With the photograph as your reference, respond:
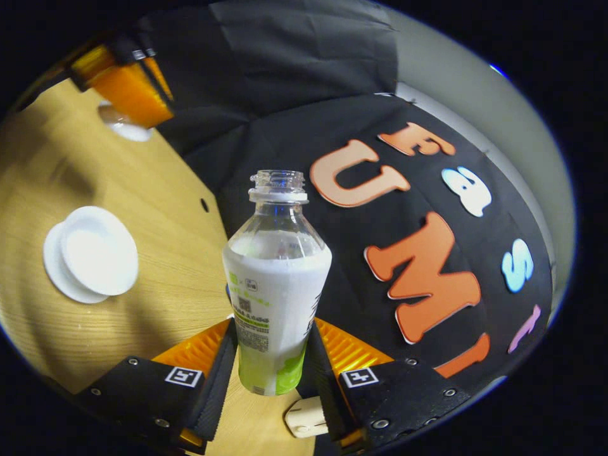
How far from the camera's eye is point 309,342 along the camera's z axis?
10.8cm

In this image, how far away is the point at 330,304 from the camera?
44.5cm

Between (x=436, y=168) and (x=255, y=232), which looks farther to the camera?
(x=436, y=168)

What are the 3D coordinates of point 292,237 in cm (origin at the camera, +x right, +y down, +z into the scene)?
(-0.5, 0.5, 8.9)

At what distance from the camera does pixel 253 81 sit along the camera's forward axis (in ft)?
2.035

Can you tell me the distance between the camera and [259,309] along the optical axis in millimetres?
83

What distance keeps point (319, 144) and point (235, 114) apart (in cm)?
35.4

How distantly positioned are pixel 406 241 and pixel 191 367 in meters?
0.514

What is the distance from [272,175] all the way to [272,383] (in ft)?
0.510

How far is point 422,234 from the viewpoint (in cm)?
46.7

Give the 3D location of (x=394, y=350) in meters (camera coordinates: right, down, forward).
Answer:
(0.233, 0.321, 0.362)

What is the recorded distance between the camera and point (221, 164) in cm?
63.5

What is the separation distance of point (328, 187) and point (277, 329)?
20.98 inches

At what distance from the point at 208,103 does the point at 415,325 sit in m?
1.081

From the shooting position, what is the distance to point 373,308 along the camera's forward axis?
1.377 feet

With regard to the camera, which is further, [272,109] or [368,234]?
[272,109]

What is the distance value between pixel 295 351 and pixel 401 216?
0.496 m

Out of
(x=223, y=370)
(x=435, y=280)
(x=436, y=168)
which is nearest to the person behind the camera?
(x=223, y=370)

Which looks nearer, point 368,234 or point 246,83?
point 368,234

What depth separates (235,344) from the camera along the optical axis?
0.349 feet

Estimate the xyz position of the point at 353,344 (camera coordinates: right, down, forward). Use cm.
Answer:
(3.1, 7.3, 9.4)

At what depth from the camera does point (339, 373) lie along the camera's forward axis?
6.5cm

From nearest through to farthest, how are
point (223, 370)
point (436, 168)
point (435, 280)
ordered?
point (223, 370), point (435, 280), point (436, 168)
